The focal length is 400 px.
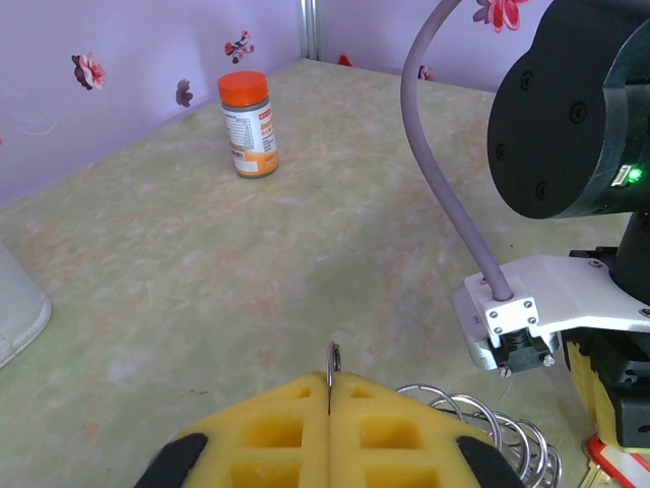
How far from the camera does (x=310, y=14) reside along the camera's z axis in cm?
77.8

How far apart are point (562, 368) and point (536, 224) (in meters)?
0.161

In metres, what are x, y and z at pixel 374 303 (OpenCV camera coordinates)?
(0.040, 0.049, 0.326)

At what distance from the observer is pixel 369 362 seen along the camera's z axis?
286 mm

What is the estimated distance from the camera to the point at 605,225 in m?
0.381

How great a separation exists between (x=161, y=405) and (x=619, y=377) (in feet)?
0.874

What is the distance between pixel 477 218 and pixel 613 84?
301 mm

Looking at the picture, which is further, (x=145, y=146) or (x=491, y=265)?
(x=145, y=146)

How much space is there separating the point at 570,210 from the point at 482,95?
0.571 meters

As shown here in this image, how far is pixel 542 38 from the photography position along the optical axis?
0.418ft

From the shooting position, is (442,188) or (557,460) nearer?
(442,188)

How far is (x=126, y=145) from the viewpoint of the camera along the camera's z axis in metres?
0.556

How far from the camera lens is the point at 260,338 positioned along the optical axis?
0.306 meters

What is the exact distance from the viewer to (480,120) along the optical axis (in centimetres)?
55.8

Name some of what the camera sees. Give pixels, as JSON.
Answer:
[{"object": "keyring", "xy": [498, 432]}]

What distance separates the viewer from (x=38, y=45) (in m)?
0.457

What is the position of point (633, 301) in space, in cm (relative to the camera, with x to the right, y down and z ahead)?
(13.6, 2.5, 17.4)

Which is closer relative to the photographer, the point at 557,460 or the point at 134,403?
the point at 557,460
